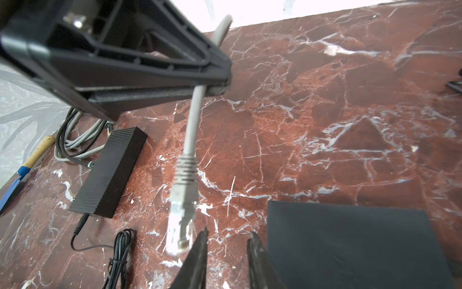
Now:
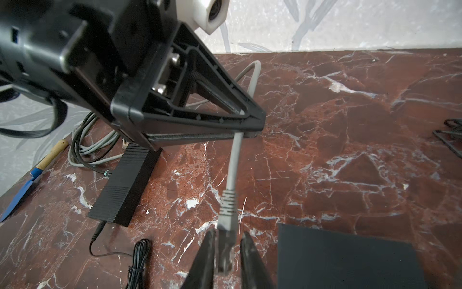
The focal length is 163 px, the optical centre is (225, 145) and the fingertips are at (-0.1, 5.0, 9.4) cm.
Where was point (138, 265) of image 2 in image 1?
[120, 257]
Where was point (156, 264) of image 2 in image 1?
[140, 255]
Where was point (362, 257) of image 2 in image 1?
[365, 230]
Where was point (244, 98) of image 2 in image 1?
[203, 44]
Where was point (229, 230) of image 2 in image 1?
[182, 200]
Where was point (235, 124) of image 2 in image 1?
[190, 73]
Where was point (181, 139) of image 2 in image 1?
[130, 99]
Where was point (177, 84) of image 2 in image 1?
[108, 22]
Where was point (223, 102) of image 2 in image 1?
[178, 51]
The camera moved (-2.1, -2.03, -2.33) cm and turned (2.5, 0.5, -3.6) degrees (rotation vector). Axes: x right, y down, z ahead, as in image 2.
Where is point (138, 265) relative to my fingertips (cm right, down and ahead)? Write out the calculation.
In image 1: (120, 257)
Lens distortion: small
With the camera's turn undone = (120, 257) rotated by (-2.5, -0.5, 3.6) degrees = (107, 261)
Parallax in x = 107 - 138 = -31 px
Pixels from centre = 107 - 225 = -118 px
Depth = (focal length · move right - pixels from centre · move ahead) / parallax = (163 · (-2.1) - (-118) · (-2.33)) / (-31) = (-342.3 - 274.94) / (-31) = -617.24 / (-31) = 19.9 cm
Right of the camera ≈ -10.6 cm
Down from the camera ≈ 13.7 cm
Offset = (right, down, depth) - fingertips = (-10.6, 13.7, 19.9) - (-0.1, 5.0, 9.4) = (-10.5, 8.7, 10.5) cm
If I closed now, would that point be between the fingertips? no
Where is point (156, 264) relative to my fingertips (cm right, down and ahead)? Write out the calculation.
In image 1: (140, 255)
Lens distortion: small
With the camera's turn undone = (140, 255) rotated by (-2.5, -0.5, 3.6) degrees = (128, 260)
Parallax in x = 128 - 156 = -28 px
Pixels from centre = 128 - 225 = -97 px
Depth = (focal length · move right - pixels from centre · move ahead) / parallax = (163 · (-2.1) - (-97) · (-2.33)) / (-28) = (-342.3 - 226.01) / (-28) = -568.31 / (-28) = 20.3 cm
Right of the camera ≈ -8.6 cm
Down from the camera ≈ 13.9 cm
Offset = (right, down, depth) - fingertips = (-8.6, 13.9, 20.3) - (-0.1, 5.0, 9.4) = (-8.5, 8.9, 10.9) cm
If I closed now, would that point be between the fingertips? no
